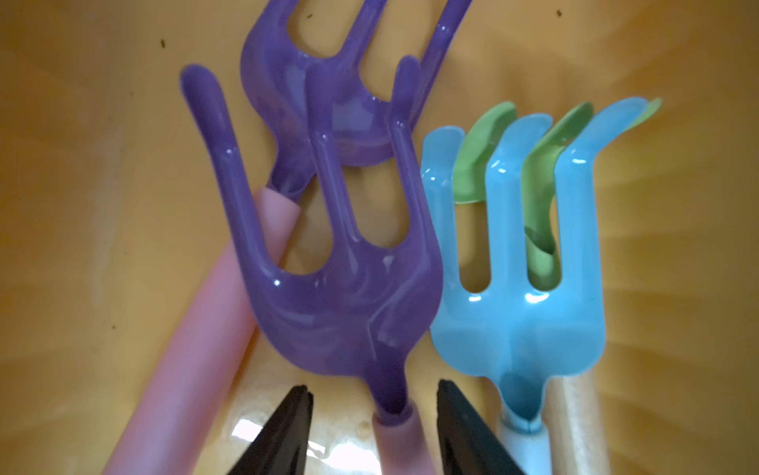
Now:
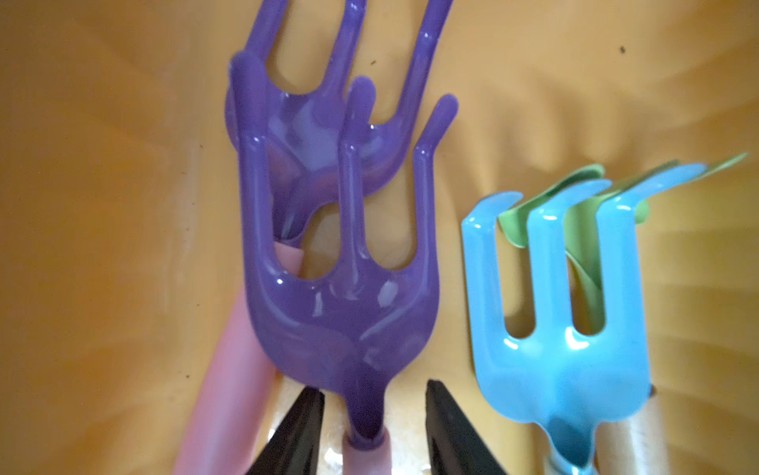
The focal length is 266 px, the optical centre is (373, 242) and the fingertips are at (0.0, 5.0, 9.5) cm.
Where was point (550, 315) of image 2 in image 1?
[506, 271]
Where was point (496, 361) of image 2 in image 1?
[452, 316]
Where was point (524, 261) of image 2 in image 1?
[478, 212]
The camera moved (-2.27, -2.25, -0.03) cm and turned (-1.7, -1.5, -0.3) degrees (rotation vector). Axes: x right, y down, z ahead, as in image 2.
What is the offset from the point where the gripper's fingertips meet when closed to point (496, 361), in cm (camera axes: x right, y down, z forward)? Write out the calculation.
In image 1: (452, 316)
Lens distortion: small
With the camera's turn undone = (452, 316) rotated by (1.7, 1.5, 0.3) degrees = (459, 309)
Parallax in y = 309 - 361 = -52 px
Pixels from centre = 309 - 242 = 67 px
Depth = (focal length * move down - pixels from centre * move ahead) / parallax = (266 * (-2.25) - 67 * (-0.03)) / (-52) = (-598.5 - (-2.01)) / (-52) = -596.49 / (-52) = 11.5 cm
Right of the camera ≈ 5.4 cm
Down from the camera ≈ 4.8 cm
Offset = (right, down, depth) - fingertips = (5.4, 4.8, 11.5) - (0.0, 5.0, 9.5) = (5.4, -0.2, 2.0) cm
Between the fingers? no
